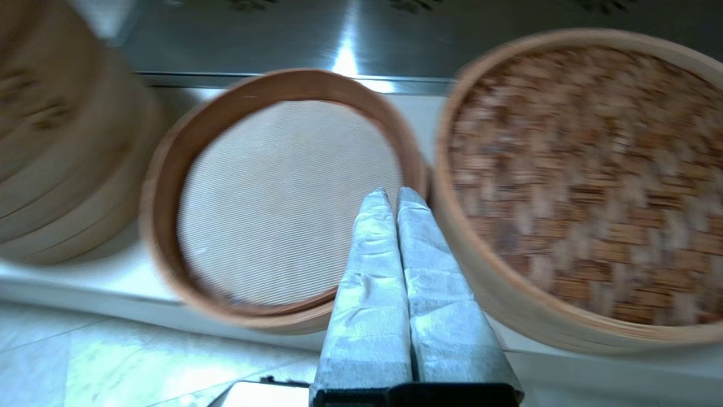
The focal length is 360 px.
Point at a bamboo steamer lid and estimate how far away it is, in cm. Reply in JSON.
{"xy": [582, 170], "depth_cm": 27.6}
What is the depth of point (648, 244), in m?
0.250
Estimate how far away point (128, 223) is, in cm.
42.9
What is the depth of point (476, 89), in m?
0.328
